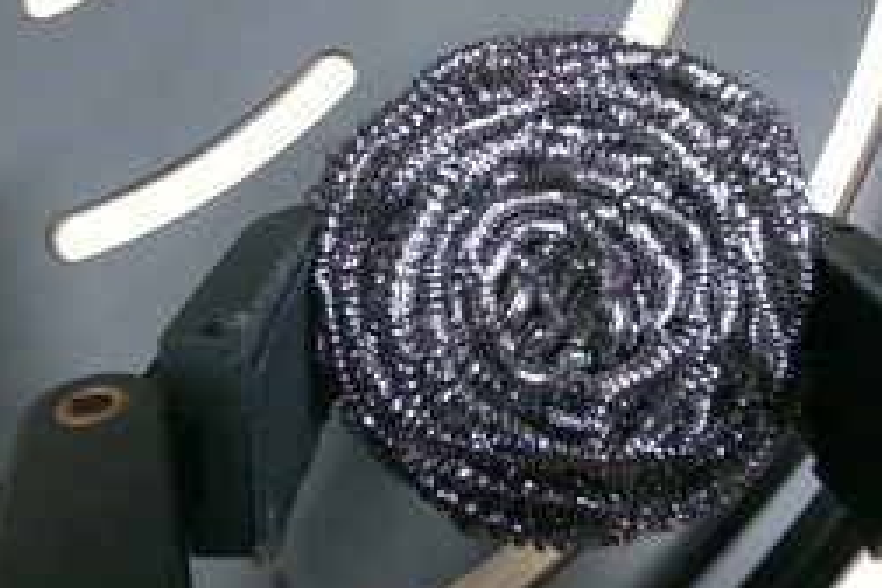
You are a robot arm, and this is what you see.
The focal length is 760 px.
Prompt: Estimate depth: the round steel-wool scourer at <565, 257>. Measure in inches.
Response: 3 in.

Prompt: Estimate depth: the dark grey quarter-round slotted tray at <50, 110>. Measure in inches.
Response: 5 in.

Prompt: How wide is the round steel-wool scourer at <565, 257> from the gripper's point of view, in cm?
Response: 5 cm.

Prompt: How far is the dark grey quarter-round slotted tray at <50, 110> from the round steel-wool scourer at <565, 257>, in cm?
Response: 10 cm.

